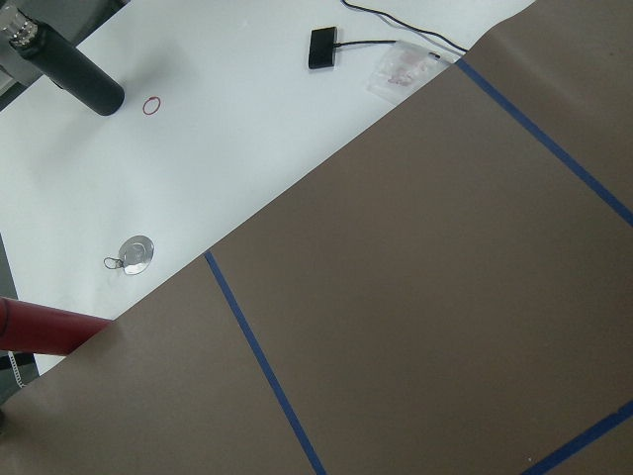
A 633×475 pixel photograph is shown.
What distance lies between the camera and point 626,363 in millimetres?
427

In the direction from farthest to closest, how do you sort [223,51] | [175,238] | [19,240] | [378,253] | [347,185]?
[19,240] > [223,51] > [175,238] > [347,185] > [378,253]

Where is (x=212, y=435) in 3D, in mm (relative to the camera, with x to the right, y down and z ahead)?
(-123, 232, 542)

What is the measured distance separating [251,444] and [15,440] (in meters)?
0.37

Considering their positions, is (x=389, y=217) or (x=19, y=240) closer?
(x=389, y=217)

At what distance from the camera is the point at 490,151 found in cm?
53.7

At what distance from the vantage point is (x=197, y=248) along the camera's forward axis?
745 millimetres

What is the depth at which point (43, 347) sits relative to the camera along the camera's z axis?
1.982 ft

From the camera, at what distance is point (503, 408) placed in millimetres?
449

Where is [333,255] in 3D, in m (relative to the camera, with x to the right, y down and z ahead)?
(0.021, 0.020, 0.563)

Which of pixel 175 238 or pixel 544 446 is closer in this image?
pixel 544 446

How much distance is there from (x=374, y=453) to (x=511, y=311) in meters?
0.20

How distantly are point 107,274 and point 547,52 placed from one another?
74.5 cm

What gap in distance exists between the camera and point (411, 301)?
1.682ft

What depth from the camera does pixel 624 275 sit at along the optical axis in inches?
17.72

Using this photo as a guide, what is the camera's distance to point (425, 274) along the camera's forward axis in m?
0.52

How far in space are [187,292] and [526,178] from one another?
1.457ft

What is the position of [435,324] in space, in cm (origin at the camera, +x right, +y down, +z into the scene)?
(12.9, 9.1, 49.6)

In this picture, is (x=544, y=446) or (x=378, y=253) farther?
(x=378, y=253)

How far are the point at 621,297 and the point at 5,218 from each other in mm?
1062

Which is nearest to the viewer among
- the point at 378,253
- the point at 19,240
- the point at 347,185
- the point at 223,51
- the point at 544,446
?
the point at 544,446

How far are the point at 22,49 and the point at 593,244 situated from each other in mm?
917

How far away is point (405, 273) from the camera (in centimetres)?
52.5
